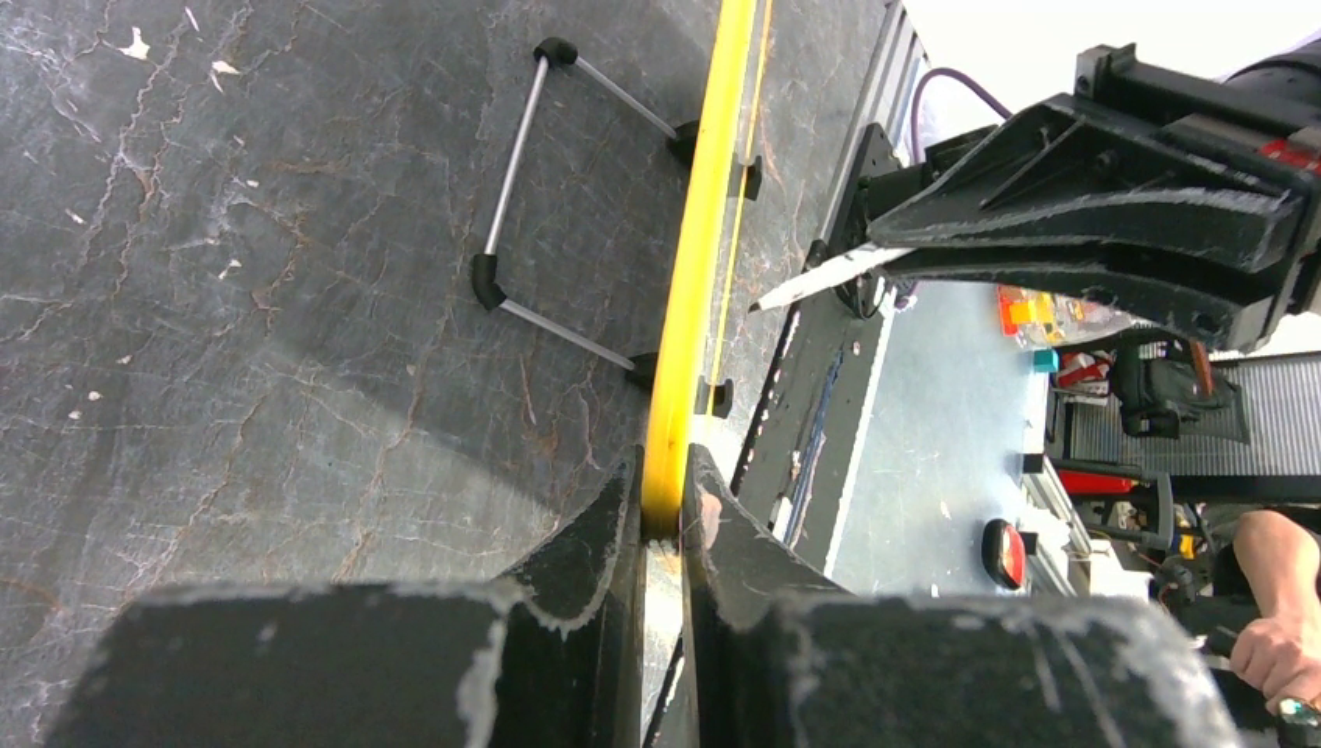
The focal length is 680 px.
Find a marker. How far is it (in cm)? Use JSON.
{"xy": [841, 268], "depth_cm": 26.4}
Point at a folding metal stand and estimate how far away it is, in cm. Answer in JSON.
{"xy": [556, 53], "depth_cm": 35.4}
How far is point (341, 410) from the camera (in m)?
0.261
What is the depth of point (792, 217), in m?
0.523
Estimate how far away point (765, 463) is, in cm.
46.3
